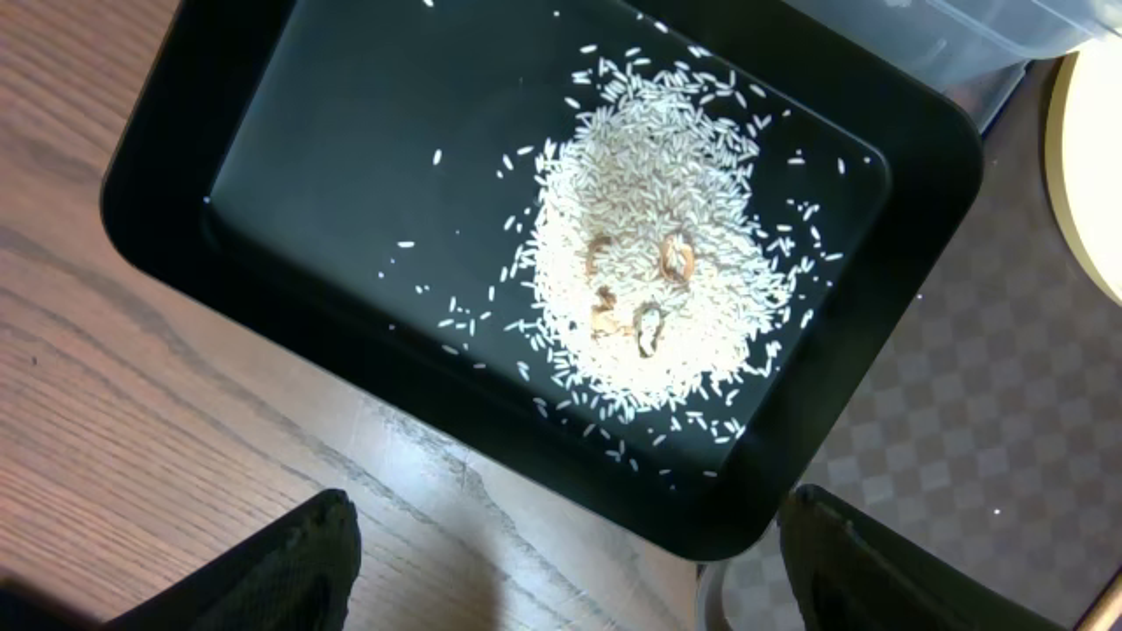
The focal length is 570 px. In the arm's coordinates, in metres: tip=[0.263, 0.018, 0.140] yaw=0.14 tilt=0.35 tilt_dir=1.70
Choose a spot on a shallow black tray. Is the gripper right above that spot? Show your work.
Shallow black tray: at (277, 260)
Where the gripper would land: (561, 359)
Offset right in the image ≈ -0.121 m
Offset up in the image ≈ 0.041 m
Image right, in the arm's axes = (cos(yaw), sin(yaw)) = (cos(0.14), sin(0.14)) = (0.990, 0.140)
Image up, in the arm's axes = (-sin(yaw), cos(yaw)) = (-0.140, 0.990)
Move = offset right × image right + offset up × image up = -0.121 × (0.990, 0.140) + 0.041 × (-0.140, 0.990) = (-0.126, 0.024) m
New position = tip + move = (0.263, 0.018) + (-0.126, 0.024) = (0.137, 0.042) m
Distance to move = √((-0.126)² + 0.024²) = 0.128 m
Lined up (within 0.02 m)? 0.128 ≥ 0.02, so no
